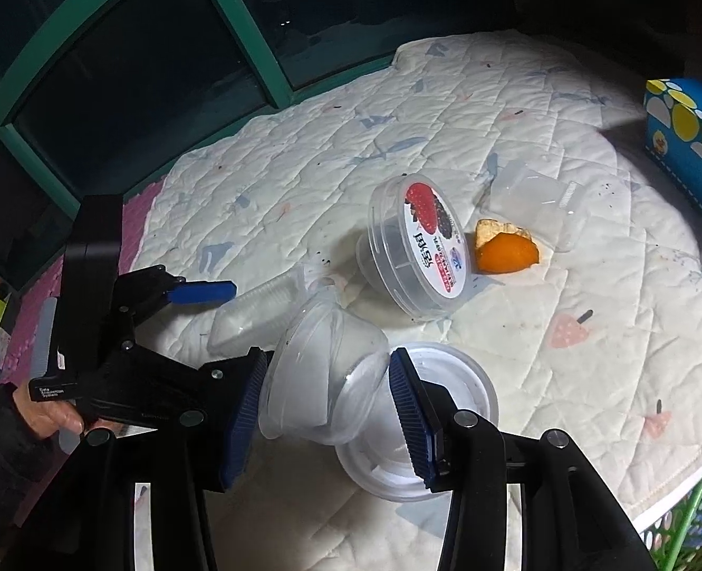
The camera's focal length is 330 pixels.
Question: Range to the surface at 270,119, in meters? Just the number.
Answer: 0.534

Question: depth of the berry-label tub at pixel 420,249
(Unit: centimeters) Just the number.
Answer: 17.2

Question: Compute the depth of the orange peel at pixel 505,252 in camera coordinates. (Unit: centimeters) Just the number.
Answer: 20.4

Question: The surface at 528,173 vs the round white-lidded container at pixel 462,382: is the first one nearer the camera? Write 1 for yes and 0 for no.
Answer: 0

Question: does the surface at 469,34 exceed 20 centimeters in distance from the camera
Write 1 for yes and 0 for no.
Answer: 1

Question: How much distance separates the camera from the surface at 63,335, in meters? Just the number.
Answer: 0.112

